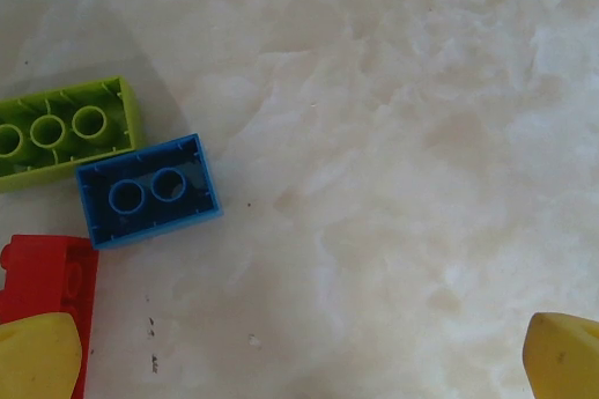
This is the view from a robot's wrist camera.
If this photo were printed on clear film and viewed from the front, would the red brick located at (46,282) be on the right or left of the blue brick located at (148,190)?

left

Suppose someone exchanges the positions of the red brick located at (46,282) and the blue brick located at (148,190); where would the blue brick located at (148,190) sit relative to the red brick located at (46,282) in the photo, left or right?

left

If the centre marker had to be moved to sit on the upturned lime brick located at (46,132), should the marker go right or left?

left

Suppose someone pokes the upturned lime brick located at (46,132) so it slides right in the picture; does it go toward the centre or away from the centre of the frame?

toward the centre

